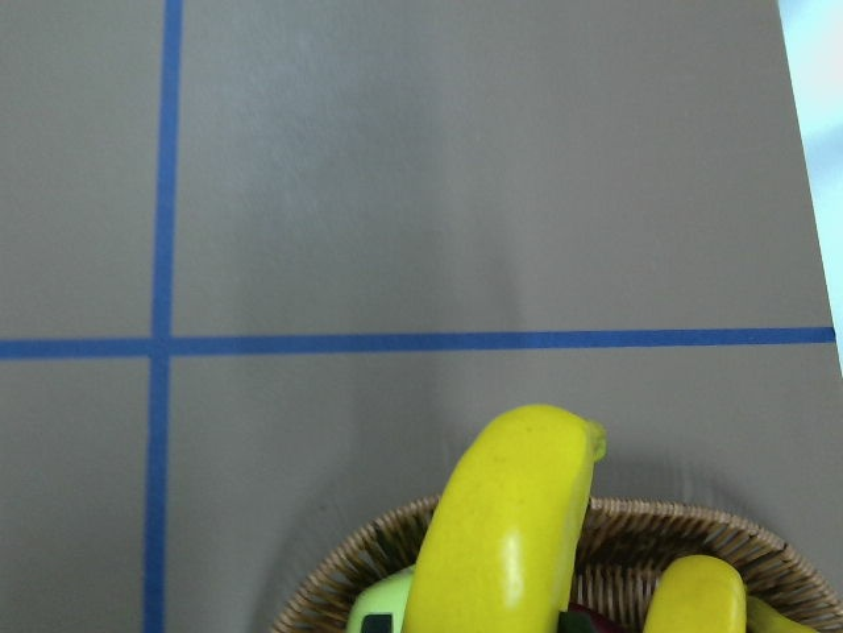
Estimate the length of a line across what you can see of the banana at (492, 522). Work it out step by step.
True span ~ 3.8 cm
Edge pixels: (436, 509), (576, 543)
Span in pixels = sqrt((576 - 436)**2 + (543 - 509)**2) = 144 px
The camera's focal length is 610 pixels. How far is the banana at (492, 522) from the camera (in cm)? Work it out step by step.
Distance = focal length * true span / span in pixels = 610 * 3.8 / 144 = 16.1 cm
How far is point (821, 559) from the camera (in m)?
0.352
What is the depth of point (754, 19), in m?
0.420
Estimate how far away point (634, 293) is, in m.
0.366
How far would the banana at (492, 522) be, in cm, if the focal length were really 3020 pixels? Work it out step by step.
Distance = focal length * true span / span in pixels = 3020 * 3.8 / 144 = 79.7 cm
